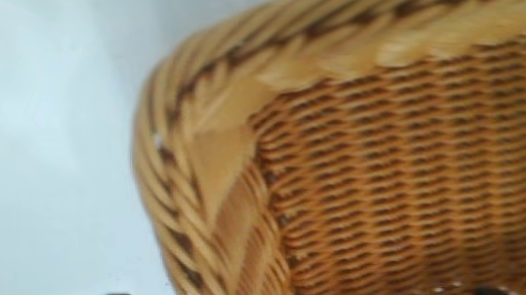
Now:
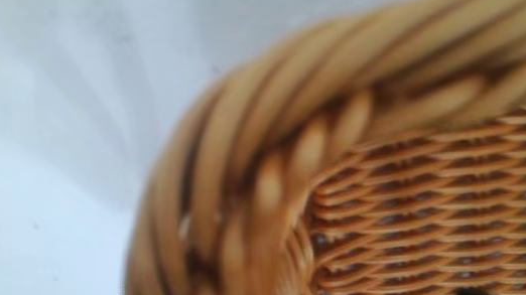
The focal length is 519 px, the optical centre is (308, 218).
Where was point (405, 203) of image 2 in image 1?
[323, 142]
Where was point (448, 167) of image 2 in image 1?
[349, 113]
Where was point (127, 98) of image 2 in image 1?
[127, 96]
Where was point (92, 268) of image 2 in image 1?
[119, 219]
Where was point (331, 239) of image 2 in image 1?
[276, 173]
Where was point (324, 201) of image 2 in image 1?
[266, 146]
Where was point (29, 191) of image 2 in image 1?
[71, 168]
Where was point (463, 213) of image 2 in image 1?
[367, 145]
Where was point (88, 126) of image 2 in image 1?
[103, 118]
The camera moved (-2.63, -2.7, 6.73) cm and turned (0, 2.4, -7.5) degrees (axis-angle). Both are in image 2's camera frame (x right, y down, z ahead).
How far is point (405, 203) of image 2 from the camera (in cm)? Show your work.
In image 1: (323, 142)
Lens distortion: small
With the camera's turn undone = (323, 142) rotated by (0, -2.4, 7.5) degrees = (311, 143)
Disparity in x = 311 - 405 = -94 px
Pixels from centre = 311 - 308 = 3 px
Depth = (focal length * move right - pixels from centre * move ahead) / disparity = (519 * (-2.63) - 3 * 6.73) / (-94) = (-1364.97 - 20.19) / (-94) = -1385.16 / (-94) = 14.7 cm
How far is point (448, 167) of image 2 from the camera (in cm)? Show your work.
In image 1: (349, 113)
Lens distortion: small
With the camera's turn undone = (349, 113) rotated by (0, -2.4, 7.5) degrees = (341, 118)
Disparity in x = 341 - 448 = -107 px
Pixels from centre = 341 - 308 = 33 px
Depth = (focal length * move right - pixels from centre * move ahead) / disparity = (519 * (-2.63) - 33 * 6.73) / (-107) = (-1364.97 - 222.09) / (-107) = -1587.06 / (-107) = 14.8 cm
